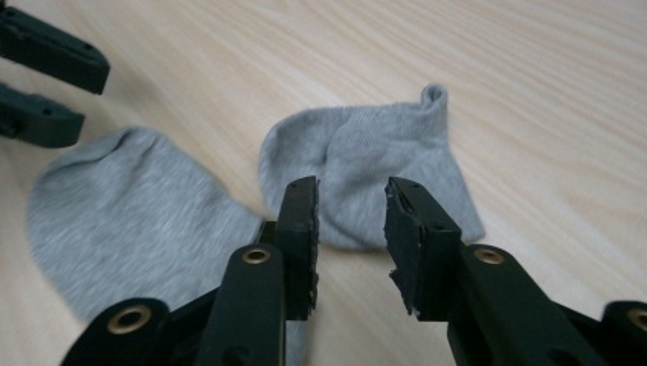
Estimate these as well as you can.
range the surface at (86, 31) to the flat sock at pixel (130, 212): 15 cm
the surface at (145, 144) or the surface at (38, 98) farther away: the surface at (145, 144)
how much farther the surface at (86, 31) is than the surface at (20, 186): 5 cm
